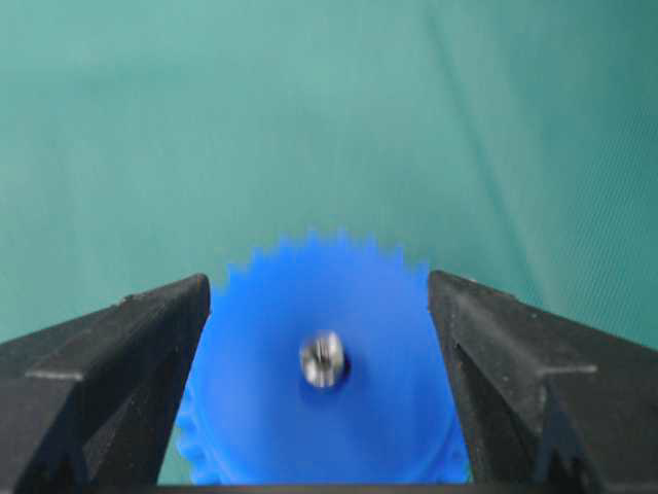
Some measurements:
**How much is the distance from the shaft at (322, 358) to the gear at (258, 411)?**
2.0 centimeters

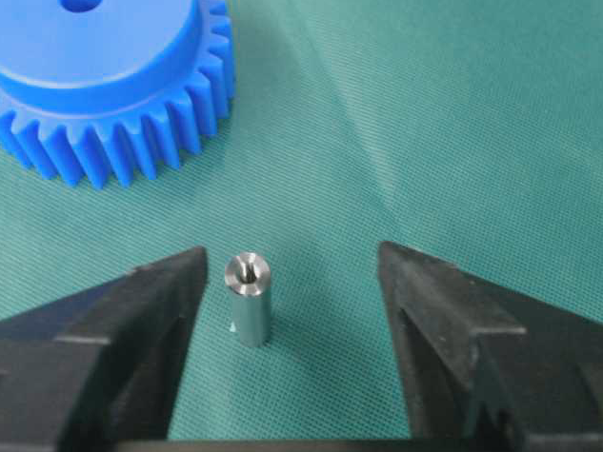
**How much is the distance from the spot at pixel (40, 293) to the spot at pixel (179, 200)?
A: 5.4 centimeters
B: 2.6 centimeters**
A

